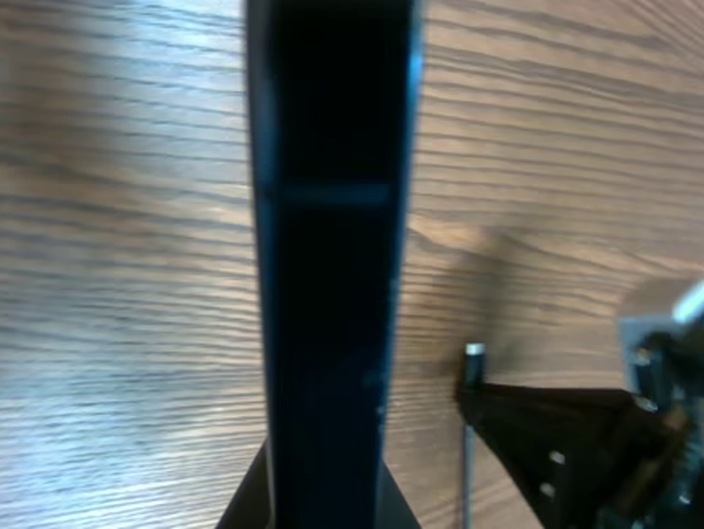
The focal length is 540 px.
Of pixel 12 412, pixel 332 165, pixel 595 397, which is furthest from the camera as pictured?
pixel 595 397

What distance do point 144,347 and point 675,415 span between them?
0.20 meters

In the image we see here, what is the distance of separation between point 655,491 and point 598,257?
0.16m

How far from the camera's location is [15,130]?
14.8 centimetres

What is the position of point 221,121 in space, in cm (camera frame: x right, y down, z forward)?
(-4.4, -4.8, 18.1)

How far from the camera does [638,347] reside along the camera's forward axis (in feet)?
0.68

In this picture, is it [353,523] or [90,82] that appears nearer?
[353,523]

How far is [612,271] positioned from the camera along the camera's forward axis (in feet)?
1.16

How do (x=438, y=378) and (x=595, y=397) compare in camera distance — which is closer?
(x=595, y=397)

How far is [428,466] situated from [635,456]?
118 millimetres

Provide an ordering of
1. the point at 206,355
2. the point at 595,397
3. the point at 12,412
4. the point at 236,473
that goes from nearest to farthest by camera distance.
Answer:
the point at 12,412, the point at 206,355, the point at 236,473, the point at 595,397

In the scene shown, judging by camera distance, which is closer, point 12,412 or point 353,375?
point 353,375

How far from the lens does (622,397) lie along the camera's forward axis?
9.94 inches

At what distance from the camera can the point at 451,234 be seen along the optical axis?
0.855 ft

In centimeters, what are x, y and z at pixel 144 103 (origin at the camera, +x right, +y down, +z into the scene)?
(-6.5, -5.0, 16.5)

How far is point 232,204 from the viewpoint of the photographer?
0.19m

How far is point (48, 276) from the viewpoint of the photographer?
6.50 inches

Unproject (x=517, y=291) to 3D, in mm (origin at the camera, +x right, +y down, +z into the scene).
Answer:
(92, 15, 306)

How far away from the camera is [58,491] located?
18.9 cm

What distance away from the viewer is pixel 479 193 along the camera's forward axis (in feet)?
0.86

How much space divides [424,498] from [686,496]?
0.14m

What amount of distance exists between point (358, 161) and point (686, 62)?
0.36 m

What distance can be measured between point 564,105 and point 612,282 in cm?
14.0
